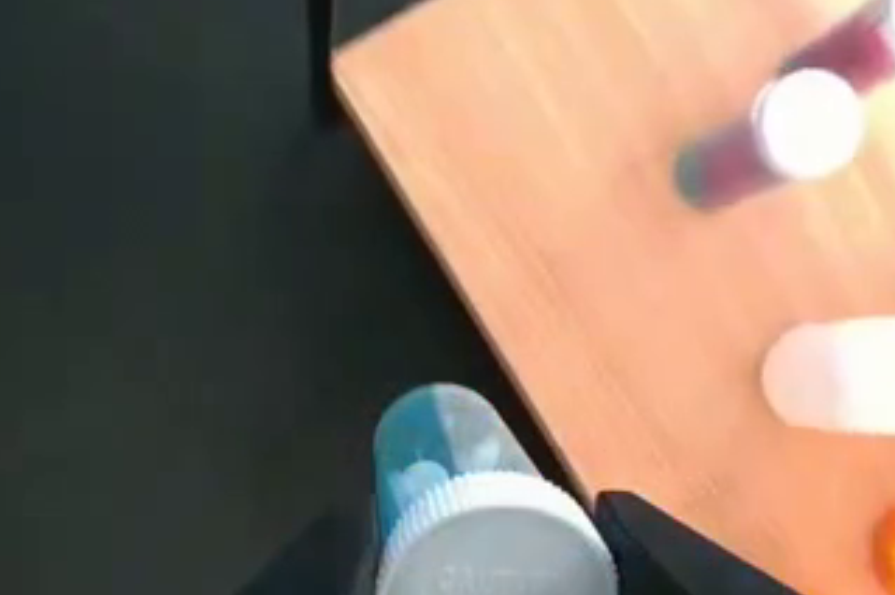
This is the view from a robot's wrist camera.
**Question:** Suppose this picture is shown in a mirrored, selfie-style preview. Does the white cap seen at (498,587) appear on the left or right side of the small bottle seen at (792,141)?
**Answer:** Right

**Question:** After rotating the image 180 degrees, does the white cap seen at (498,587) appear to the left of the small bottle seen at (792,141)?
**Answer:** No

